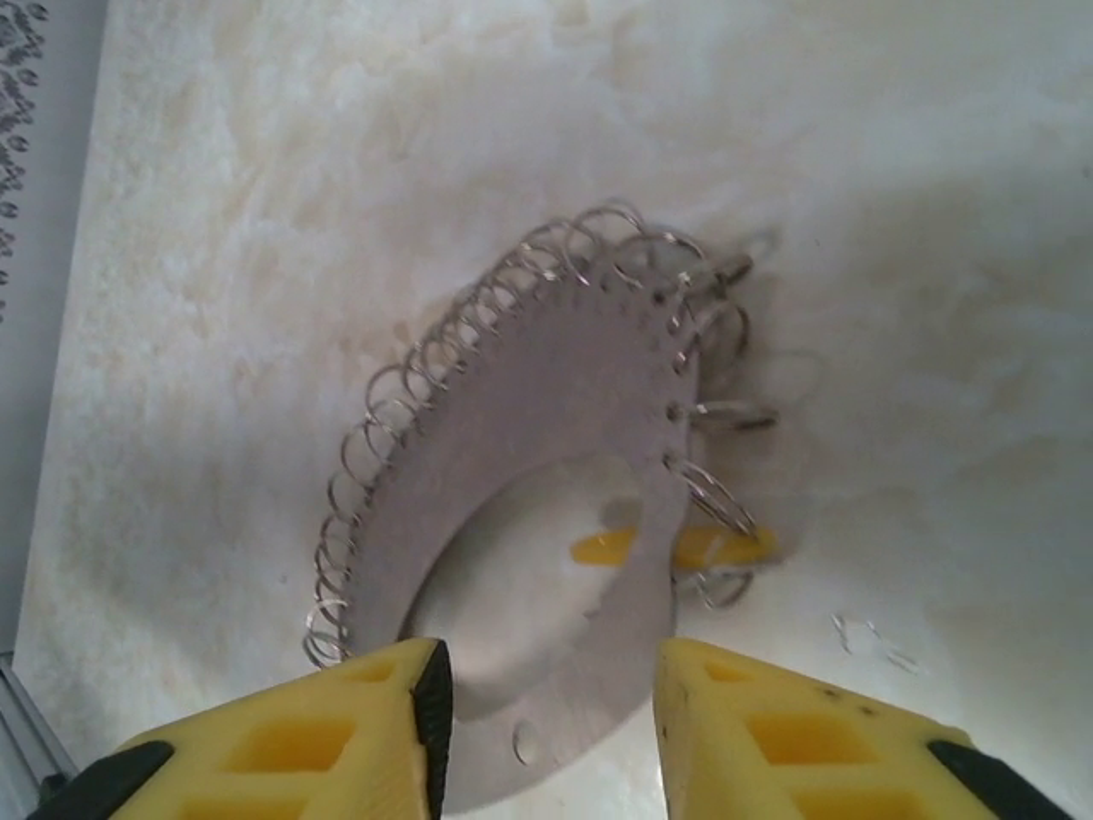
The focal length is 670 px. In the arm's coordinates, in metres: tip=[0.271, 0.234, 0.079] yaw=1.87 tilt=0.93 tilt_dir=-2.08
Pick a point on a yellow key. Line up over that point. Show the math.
Yellow key: pixel (721, 547)
Where the gripper would land: (768, 621)
Gap right in the picture ≈ -0.004 m
Gap up in the picture ≈ 0.016 m
Picture right, in the arm's axes = (cos(yaw), sin(yaw)) = (cos(1.87), sin(1.87)) = (-0.295, 0.956)
Picture up, in the arm's axes = (-sin(yaw), cos(yaw)) = (-0.956, -0.295)
Move = gap right × picture right + gap up × picture up = -0.004 × (-0.295, 0.956) + 0.016 × (-0.956, -0.295) = (-0.014, -0.009) m
Target = tip + move = (0.271, 0.234) + (-0.014, -0.009) = (0.257, 0.225) m
Length of the move = √((-0.014)² + (-0.009)²) = 0.017 m
Lined up to begin with (within 0.02 m)? 0.017 < 0.02, so yes
